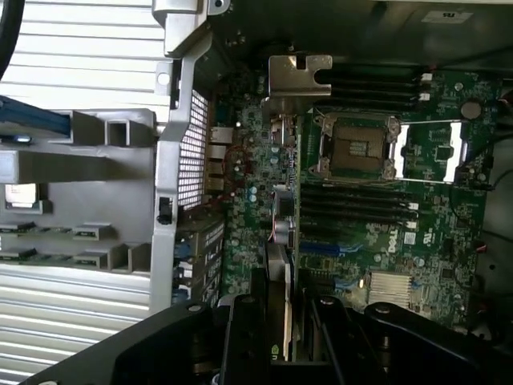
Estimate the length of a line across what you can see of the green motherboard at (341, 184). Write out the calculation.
Physical size ≈ 26.5 cm
Endpoints: (244, 172), (484, 202)
Size in the image = √((484 - 244)² + (202 - 172)²) = 242 px
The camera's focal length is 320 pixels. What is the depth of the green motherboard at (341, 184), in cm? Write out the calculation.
Depth = focal length × physical size / size in the image = 320 × 26.5 / 242 = 35.0 cm
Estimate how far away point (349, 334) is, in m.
0.09
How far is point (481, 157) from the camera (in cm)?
33.3
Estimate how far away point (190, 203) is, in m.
0.30
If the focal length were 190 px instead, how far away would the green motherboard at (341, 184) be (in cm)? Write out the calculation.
Depth = focal length × physical size / size in the image = 190 × 26.5 / 242 = 20.8 cm
